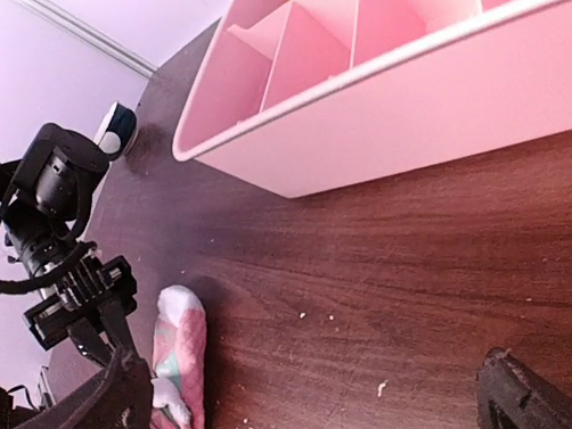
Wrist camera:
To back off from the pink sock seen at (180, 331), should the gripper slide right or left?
right
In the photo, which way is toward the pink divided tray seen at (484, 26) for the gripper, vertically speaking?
up
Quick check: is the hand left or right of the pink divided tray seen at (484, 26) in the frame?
left
